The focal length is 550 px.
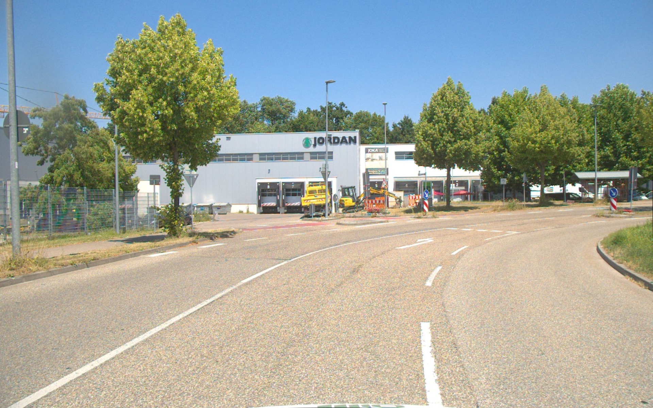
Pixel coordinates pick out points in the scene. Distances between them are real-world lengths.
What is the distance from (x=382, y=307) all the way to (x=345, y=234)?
14821mm

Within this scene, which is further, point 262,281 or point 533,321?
point 262,281

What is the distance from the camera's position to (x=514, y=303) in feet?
26.5

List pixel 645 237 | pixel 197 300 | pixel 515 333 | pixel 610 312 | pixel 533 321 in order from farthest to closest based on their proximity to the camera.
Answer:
pixel 645 237 → pixel 197 300 → pixel 610 312 → pixel 533 321 → pixel 515 333

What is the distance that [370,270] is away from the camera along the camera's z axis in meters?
11.7

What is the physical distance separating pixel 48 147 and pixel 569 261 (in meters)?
36.4

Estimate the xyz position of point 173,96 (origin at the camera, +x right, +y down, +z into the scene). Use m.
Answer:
(-5.12, -3.21, 17.73)

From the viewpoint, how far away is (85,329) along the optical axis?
6413mm

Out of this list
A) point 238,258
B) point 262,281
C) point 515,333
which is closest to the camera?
point 515,333

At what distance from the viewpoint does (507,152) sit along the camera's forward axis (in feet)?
180

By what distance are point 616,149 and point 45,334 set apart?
185 ft

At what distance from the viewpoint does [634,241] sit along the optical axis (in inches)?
576

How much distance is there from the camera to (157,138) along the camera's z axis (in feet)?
56.6

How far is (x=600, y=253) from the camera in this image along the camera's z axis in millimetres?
15382

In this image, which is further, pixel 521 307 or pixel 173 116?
pixel 173 116

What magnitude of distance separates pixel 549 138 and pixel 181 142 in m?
32.2

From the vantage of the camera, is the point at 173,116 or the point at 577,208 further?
the point at 577,208

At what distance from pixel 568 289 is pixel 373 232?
1429 cm

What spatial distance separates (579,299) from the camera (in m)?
8.38

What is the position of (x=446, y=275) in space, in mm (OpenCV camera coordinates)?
(2289, 1419, 10971)

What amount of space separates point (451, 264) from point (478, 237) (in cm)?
874

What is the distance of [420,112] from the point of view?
151 ft

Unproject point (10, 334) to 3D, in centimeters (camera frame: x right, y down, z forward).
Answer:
(-364, 144, 621)
